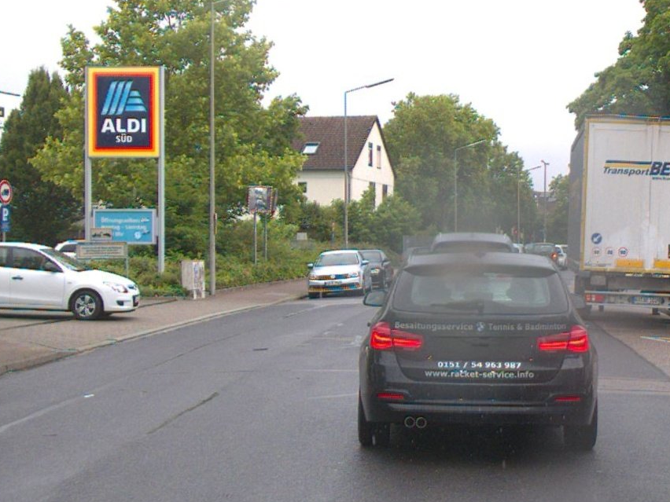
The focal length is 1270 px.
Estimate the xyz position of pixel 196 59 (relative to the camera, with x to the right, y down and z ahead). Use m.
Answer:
(-5.07, -6.73, 47.28)

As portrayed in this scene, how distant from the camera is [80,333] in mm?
23307

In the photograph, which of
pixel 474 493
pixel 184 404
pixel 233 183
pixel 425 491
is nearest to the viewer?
pixel 474 493

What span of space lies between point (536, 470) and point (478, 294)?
4.58 feet

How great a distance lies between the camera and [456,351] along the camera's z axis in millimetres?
8616

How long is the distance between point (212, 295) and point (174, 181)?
23.0 feet

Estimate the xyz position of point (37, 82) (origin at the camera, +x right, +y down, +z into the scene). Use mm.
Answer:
(-17618, -9566, 77792)

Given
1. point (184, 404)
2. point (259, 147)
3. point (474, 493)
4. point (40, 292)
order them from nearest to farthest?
point (474, 493)
point (184, 404)
point (40, 292)
point (259, 147)

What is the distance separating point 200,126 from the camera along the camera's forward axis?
157 feet

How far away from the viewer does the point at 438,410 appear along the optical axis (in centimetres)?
857

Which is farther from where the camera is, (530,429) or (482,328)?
(530,429)

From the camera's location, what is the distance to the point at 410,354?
868cm

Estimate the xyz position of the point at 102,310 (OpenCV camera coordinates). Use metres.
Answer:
(-4.75, 1.17, 26.81)

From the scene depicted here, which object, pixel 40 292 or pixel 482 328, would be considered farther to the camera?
pixel 40 292

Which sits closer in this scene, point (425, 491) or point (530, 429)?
point (425, 491)

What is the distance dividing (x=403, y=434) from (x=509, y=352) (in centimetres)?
90

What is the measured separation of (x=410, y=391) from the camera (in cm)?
859

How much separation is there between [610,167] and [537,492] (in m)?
16.3

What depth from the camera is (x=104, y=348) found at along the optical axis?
21.1 m

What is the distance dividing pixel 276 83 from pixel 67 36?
7.72 meters

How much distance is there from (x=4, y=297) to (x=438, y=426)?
19266mm

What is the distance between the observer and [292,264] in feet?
177

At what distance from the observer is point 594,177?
76.7ft
